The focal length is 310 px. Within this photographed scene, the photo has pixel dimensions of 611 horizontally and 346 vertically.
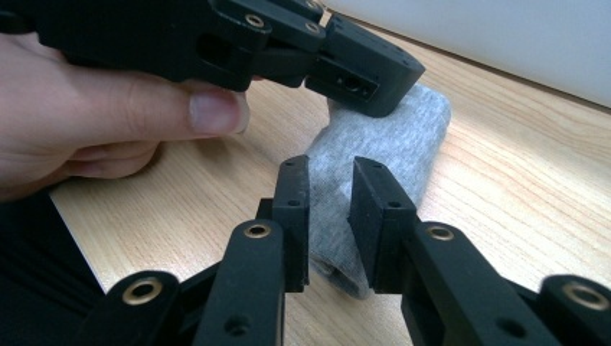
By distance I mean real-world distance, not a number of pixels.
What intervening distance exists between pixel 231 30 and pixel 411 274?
0.07 metres

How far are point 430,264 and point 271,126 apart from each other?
0.12 metres

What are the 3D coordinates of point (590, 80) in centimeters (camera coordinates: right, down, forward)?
(13.2, -4.3, 14.4)

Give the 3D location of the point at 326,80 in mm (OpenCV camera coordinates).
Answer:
(7, -32, 107)

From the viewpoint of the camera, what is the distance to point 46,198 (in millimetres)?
163

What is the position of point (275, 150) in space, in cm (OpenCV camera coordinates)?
(-1.4, -1.1, 15.7)

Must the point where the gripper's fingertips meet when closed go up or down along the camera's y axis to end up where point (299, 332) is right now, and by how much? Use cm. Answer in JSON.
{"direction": "down", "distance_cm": 4.9}

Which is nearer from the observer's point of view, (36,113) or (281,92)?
(36,113)

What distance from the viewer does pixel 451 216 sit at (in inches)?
5.03

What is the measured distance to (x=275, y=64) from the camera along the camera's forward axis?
0.09 m

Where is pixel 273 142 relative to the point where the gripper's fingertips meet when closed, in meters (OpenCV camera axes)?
(-0.025, -0.022, 0.047)

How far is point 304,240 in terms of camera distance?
0.241 ft

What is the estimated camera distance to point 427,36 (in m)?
0.18

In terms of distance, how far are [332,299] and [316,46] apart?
0.288 ft

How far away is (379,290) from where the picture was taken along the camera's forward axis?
0.08m

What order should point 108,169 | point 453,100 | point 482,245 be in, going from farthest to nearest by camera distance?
1. point 453,100
2. point 108,169
3. point 482,245

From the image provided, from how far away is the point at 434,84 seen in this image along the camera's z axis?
172 millimetres

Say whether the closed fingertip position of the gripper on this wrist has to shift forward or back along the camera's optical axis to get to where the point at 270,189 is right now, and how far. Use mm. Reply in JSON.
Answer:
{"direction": "forward", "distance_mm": 31}

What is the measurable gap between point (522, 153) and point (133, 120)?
160mm

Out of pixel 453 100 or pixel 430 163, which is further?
pixel 453 100

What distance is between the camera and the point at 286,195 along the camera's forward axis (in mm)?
77

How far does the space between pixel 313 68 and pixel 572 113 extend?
13.6 centimetres

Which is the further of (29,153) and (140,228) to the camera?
(140,228)

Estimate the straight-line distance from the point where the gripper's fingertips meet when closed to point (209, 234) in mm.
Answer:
57

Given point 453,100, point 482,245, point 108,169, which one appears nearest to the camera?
point 482,245

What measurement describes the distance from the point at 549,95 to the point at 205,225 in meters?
0.18

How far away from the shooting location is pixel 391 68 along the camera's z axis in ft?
0.31
